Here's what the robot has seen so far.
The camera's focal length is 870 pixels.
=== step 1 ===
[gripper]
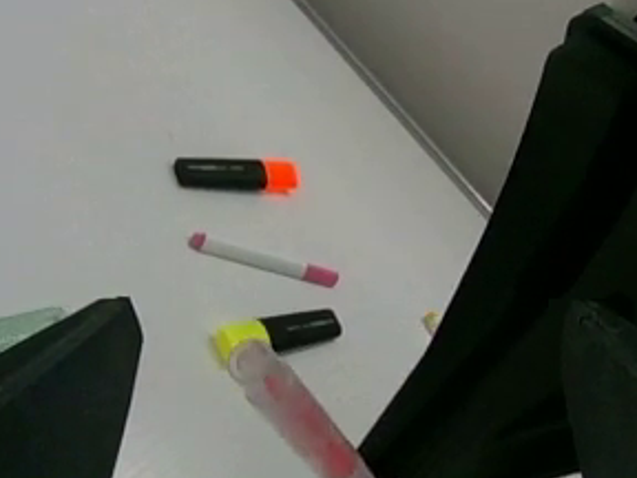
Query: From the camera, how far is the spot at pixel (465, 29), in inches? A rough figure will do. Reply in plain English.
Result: 36 inches, roughly.
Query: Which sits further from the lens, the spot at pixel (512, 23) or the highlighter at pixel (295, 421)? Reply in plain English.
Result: The farther one is the spot at pixel (512, 23).
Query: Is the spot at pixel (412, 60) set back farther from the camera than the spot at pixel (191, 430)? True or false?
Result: True
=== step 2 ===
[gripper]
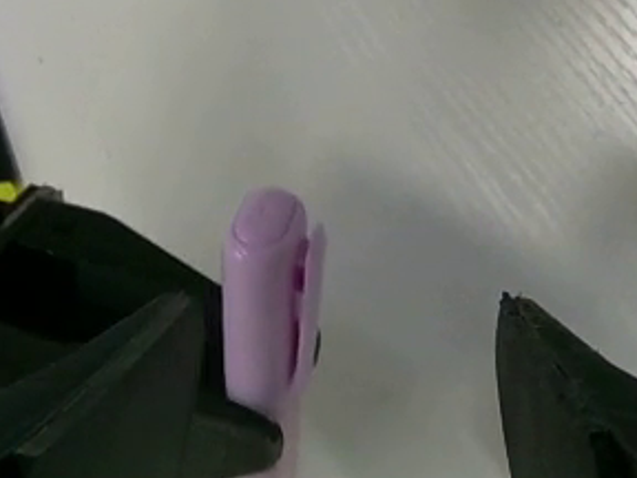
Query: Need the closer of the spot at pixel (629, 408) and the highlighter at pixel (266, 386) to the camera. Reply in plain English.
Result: Pretty sure it's the spot at pixel (629, 408).
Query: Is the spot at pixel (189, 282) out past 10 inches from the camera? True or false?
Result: False
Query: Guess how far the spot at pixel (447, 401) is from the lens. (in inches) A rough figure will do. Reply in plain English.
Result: 13 inches or so.
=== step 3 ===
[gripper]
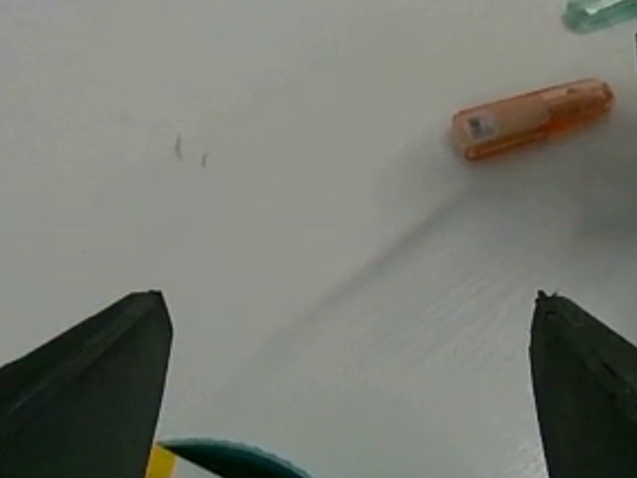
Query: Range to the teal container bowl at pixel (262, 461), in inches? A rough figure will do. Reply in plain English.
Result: Around 12 inches.
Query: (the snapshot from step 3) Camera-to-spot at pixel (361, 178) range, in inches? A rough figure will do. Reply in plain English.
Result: The depth is 17 inches.
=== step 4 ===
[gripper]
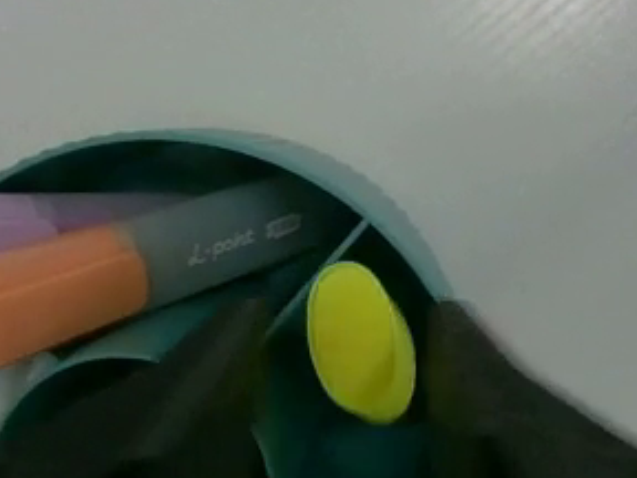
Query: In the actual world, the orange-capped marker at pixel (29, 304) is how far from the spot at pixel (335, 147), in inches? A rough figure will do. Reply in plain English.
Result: It comes to 5 inches.
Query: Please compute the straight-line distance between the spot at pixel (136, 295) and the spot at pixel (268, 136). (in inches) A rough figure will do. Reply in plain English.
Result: Estimated: 4 inches.
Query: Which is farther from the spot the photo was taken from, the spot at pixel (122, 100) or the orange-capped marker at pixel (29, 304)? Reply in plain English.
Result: Probably the spot at pixel (122, 100).
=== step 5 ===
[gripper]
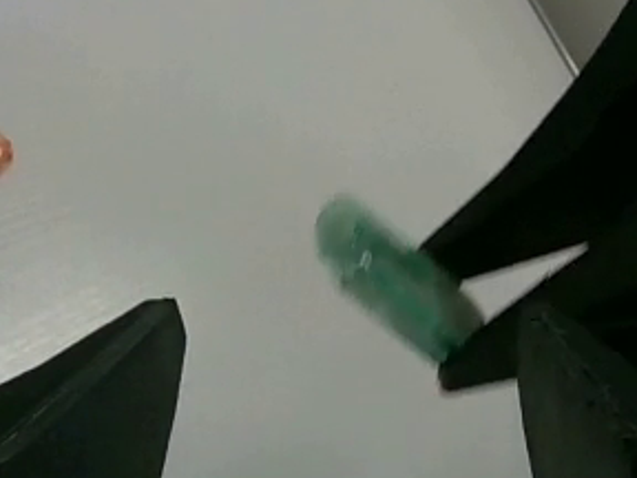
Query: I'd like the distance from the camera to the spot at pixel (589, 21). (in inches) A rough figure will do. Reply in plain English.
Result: Looks like 35 inches.
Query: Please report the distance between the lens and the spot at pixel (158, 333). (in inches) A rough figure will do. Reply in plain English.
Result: I'd estimate 6 inches.
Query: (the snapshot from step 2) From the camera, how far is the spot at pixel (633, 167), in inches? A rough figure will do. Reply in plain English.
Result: It's roughly 10 inches from the lens.
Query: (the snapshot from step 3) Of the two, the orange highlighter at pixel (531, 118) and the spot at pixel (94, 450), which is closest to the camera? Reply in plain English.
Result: The spot at pixel (94, 450) is in front.
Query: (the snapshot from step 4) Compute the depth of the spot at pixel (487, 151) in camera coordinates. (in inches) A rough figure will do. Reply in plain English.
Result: It's roughly 11 inches from the lens.
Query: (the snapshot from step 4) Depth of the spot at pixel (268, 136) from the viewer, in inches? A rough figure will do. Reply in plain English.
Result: 11 inches from the camera.
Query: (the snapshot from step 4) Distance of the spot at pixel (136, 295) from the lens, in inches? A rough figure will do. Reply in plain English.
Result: It's roughly 8 inches from the lens.
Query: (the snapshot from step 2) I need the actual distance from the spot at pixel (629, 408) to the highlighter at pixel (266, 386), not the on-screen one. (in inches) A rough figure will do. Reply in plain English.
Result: About 4 inches, straight-line.
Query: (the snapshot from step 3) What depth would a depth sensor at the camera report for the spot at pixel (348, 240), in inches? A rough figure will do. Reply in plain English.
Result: The camera is 17 inches from the spot at pixel (348, 240).
